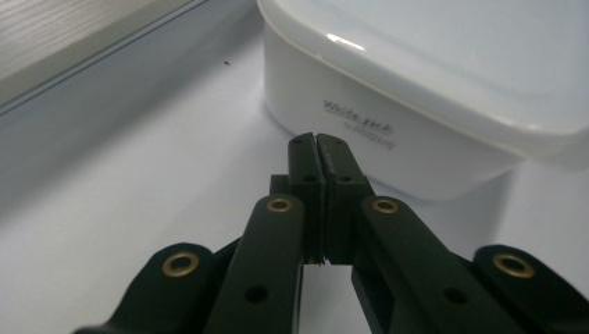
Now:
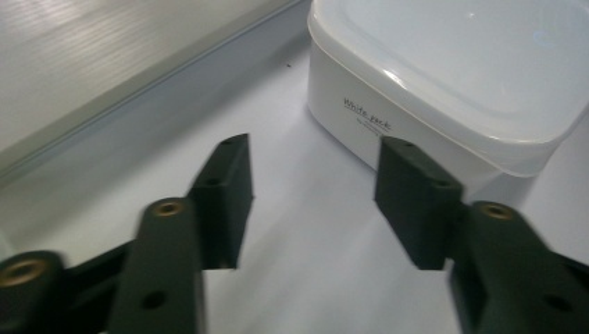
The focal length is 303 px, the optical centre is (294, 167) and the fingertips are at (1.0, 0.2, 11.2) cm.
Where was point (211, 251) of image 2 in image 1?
out of view
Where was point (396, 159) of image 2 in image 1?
[359, 223]
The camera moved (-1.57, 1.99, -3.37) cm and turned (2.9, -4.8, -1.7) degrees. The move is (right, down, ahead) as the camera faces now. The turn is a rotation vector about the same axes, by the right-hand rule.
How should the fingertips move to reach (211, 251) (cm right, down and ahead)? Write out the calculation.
Same point in image 1: out of view, so can't triangulate
Depth: about 8.3 cm
Right of the camera = (x - centre x) * depth / focal length = (211 - 294) * 8.3 / 303 = -2.3 cm
Down from the camera = (y - centre y) * depth / focal length = (251 - 167) * 8.3 / 303 = 2.3 cm
From the fingertips = (right, down, depth) - fingertips = (-2.3, 2.3, 8.3) - (1.0, 0.2, 11.2) = (-3.3, 2.1, -2.9) cm
Is that point where the fingertips would close? maybe
